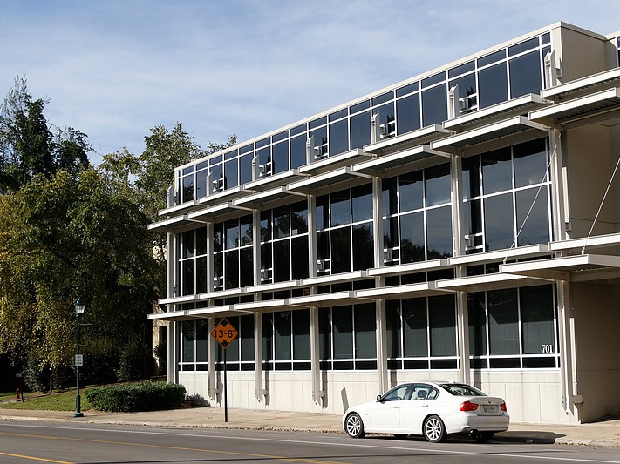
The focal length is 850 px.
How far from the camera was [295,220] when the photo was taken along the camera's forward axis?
3354cm

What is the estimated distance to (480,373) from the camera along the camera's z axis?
2544 centimetres

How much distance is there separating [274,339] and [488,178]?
12666 mm

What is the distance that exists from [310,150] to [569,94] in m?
11.4

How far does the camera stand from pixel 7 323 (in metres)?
42.1

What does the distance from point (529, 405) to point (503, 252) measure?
4386 millimetres

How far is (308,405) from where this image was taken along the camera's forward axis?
31939mm

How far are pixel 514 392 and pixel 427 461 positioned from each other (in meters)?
9.92

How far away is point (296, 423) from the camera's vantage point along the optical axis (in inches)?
1081

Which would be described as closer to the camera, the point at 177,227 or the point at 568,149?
the point at 568,149

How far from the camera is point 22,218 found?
134ft

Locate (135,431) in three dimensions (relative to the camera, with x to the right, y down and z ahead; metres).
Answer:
(-5.32, 6.10, 26.00)

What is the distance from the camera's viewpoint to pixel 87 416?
1359 inches

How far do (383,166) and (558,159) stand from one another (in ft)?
21.9

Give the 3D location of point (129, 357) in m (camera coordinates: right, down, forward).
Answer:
(-9.95, 6.92, 46.93)

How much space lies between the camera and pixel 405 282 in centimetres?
2819

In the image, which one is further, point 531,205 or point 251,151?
point 251,151

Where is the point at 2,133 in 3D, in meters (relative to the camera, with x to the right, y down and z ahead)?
(-22.86, -7.32, 63.33)

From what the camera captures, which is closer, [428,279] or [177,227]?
[428,279]

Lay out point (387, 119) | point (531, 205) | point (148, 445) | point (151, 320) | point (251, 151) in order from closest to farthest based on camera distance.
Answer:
point (148, 445)
point (531, 205)
point (387, 119)
point (251, 151)
point (151, 320)

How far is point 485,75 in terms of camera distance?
25627 mm

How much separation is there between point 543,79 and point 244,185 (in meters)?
14.6

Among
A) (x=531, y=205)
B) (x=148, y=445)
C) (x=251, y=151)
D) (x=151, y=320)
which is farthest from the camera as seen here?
(x=151, y=320)
